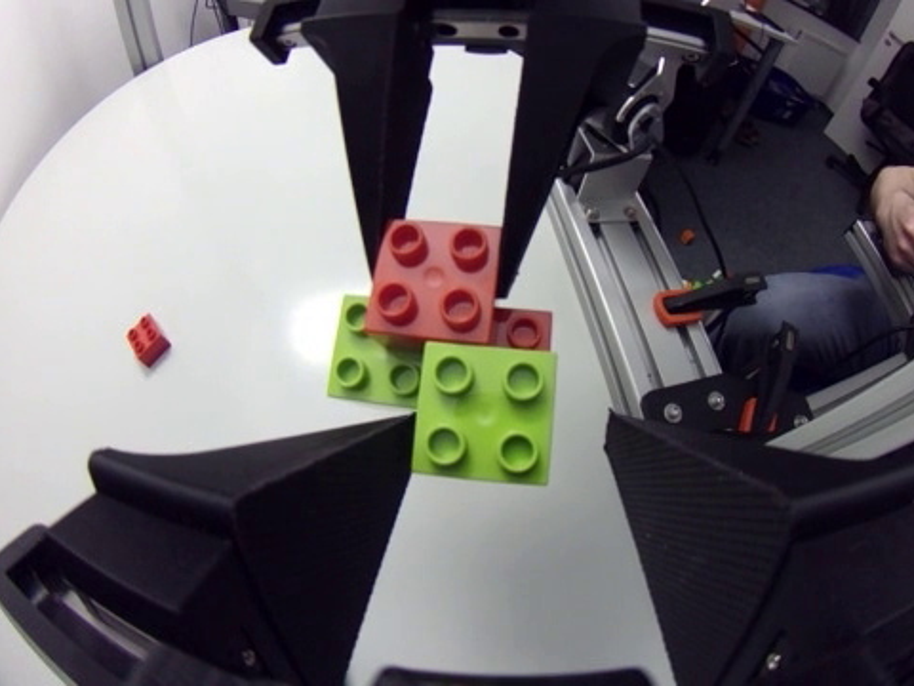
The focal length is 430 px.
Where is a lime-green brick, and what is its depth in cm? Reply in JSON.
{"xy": [484, 420], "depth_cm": 9.6}
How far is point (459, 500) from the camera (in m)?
0.269
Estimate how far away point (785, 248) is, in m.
1.521
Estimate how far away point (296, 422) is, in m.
0.277
